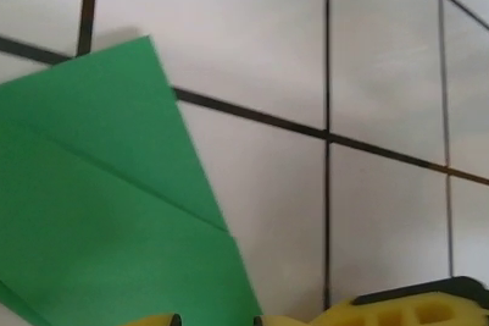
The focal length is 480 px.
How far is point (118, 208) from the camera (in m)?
0.12
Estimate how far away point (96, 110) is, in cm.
12.1
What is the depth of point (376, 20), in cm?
21.6
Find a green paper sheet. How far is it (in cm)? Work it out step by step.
Position in the image: (111, 216)
Edges: (24, 298), (144, 158)
Span in pixels = √((144 − 24)² + (298 − 158)²) = 184 px
Physical span ≈ 4.5 cm
Depth = focal length × physical span ÷ span in pixels = 480 × 4.5 ÷ 184 = 11.7 cm
